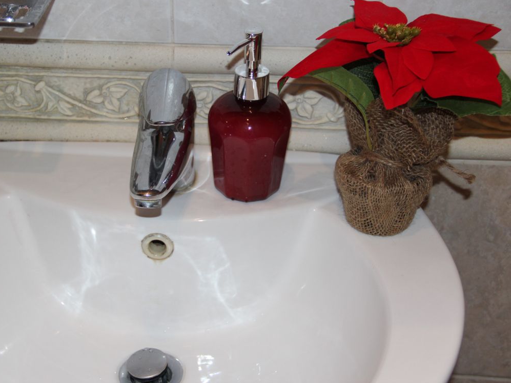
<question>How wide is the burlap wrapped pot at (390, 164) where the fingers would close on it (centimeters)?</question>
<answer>About 8 cm</answer>
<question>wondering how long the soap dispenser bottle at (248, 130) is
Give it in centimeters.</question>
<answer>About 17 cm</answer>
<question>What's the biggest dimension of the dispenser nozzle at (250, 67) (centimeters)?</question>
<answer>About 7 cm</answer>
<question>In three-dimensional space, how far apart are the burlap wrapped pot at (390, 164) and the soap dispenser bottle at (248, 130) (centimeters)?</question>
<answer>About 14 cm</answer>
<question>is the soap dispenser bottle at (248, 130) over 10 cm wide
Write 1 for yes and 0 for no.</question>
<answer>0</answer>
